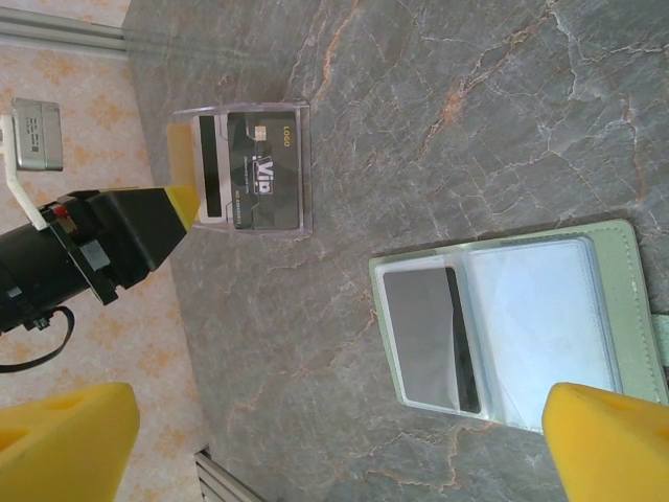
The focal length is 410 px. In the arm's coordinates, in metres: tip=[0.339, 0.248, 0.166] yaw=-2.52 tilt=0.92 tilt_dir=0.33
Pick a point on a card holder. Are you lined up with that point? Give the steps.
Card holder: pixel (625, 315)
Where the gripper would land if it went straight down: (590, 281)
Gap right in the picture ≈ 0.013 m
Gap up in the picture ≈ -0.012 m
Picture right, in the arm's axes = (cos(yaw), sin(yaw)) = (cos(-2.52), sin(-2.52)) = (-0.813, -0.582)
Picture up, in the arm's axes = (-sin(yaw), cos(yaw)) = (0.582, -0.813)
Move = gap right · picture right + gap up · picture up = 0.013 · (-0.813, -0.582) + (-0.012) · (0.582, -0.813) = (-0.018, 0.002) m
Goal = tip + move = (0.339, 0.248) + (-0.018, 0.002) = (0.321, 0.250) m
Length of the move = √((-0.018)² + 0.002²) = 0.018 m
Lined up (within 0.02 m)? 0.018 < 0.02, so yes
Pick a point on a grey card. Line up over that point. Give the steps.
Grey card: pixel (422, 335)
Where the gripper would land if it went straight down: (590, 281)
Gap right in the picture ≈ -0.086 m
Gap up in the picture ≈ -0.054 m
Picture right, in the arm's axes = (cos(yaw), sin(yaw)) = (cos(-2.52), sin(-2.52)) = (-0.813, -0.582)
Picture up, in the arm's axes = (-sin(yaw), cos(yaw)) = (0.582, -0.813)
Move = gap right · picture right + gap up · picture up = -0.086 · (-0.813, -0.582) + (-0.054) · (0.582, -0.813) = (0.038, 0.094) m
Goal = tip + move = (0.339, 0.248) + (0.038, 0.094) = (0.377, 0.342) m
Length of the move = √(0.038² + 0.094²) = 0.101 m
Lined up before the move (within 0.02 m)? 0.101 ≥ 0.02, so no
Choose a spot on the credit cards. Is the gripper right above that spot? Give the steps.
Credit cards: pixel (255, 182)
Where the gripper would land if it went straight down: (590, 281)
Gap right in the picture ≈ -0.238 m
Gap up in the picture ≈ 0.034 m
Picture right, in the arm's axes = (cos(yaw), sin(yaw)) = (cos(-2.52), sin(-2.52)) = (-0.813, -0.582)
Picture up, in the arm's axes = (-sin(yaw), cos(yaw)) = (0.582, -0.813)
Move = gap right · picture right + gap up · picture up = -0.238 · (-0.813, -0.582) + 0.034 · (0.582, -0.813) = (0.213, 0.111) m
Goal = tip + move = (0.339, 0.248) + (0.213, 0.111) = (0.552, 0.359) m
Length of the move = √(0.213² + 0.111²) = 0.240 m
Lined up (within 0.02 m)? 0.240 ≥ 0.02, so no
